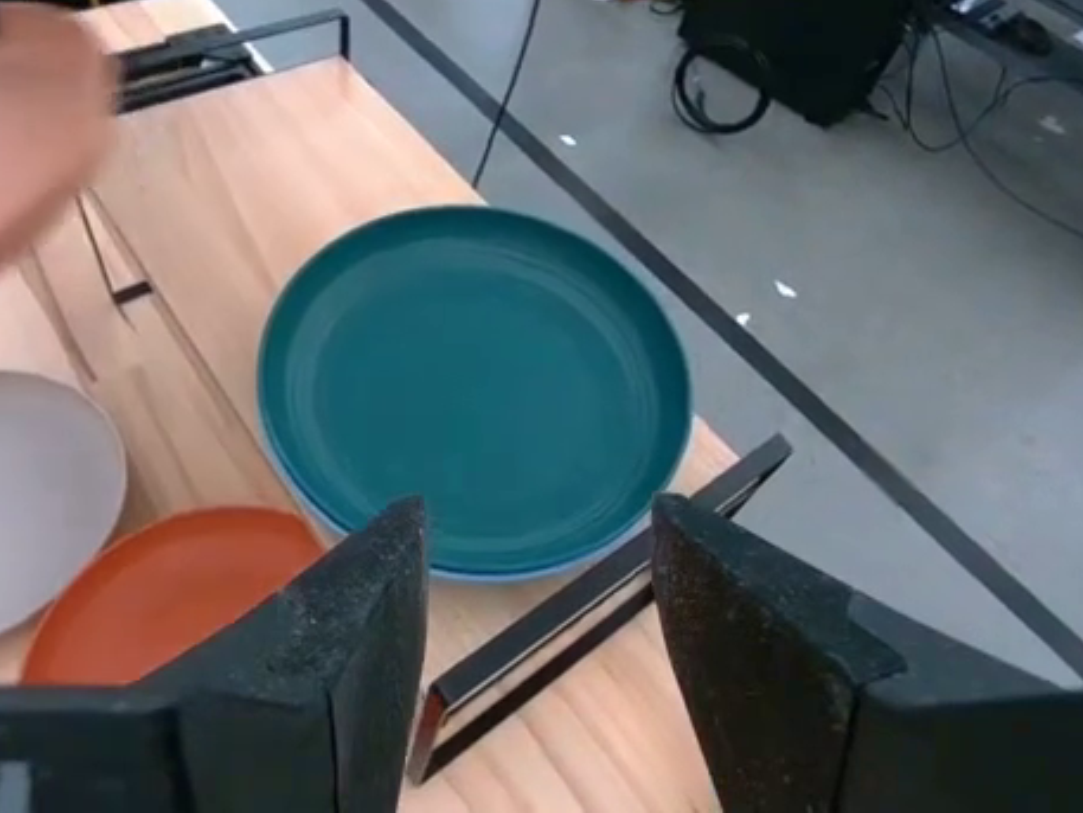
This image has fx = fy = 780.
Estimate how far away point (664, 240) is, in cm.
196.4
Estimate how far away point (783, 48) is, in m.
2.350
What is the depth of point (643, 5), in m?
2.719
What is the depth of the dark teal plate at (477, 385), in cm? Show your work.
True size: about 19.2 cm
Edges: (275, 304), (671, 474)
Size in pixels = sqrt((671 - 275)^2 + (474 - 304)^2) = 431 px
Depth = focal length * true size / size in pixels = 780 * 19.2 / 431 = 34.7 cm
